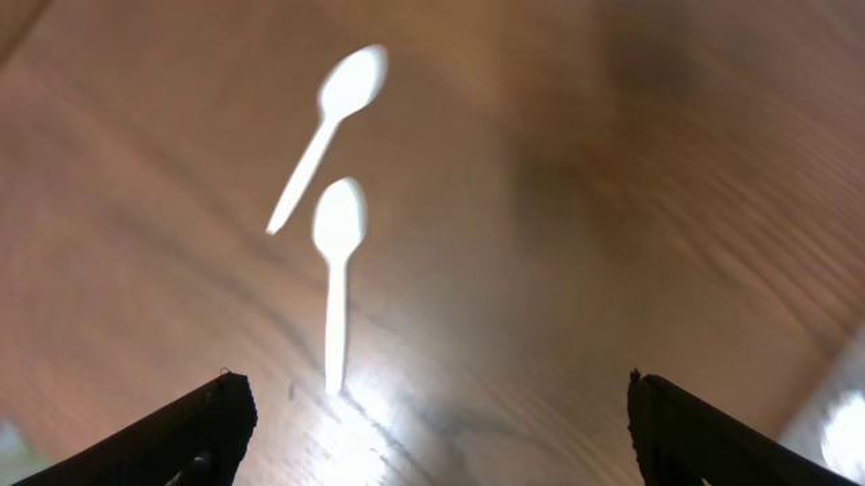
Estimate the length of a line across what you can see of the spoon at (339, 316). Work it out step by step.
True size ~ 17.0 cm
Edge pixels: (339, 181), (339, 392)
Apparent size = 392 - 181 = 211 px
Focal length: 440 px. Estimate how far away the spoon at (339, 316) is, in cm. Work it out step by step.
Depth = focal length * true size / apparent size = 440 * 17.0 / 211 = 35.5 cm
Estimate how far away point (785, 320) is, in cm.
32.8
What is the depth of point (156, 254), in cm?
36.8
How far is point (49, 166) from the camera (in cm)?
38.0
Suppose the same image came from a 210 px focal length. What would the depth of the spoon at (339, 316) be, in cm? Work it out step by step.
Depth = focal length * true size / apparent size = 210 * 17.0 / 211 = 16.9 cm
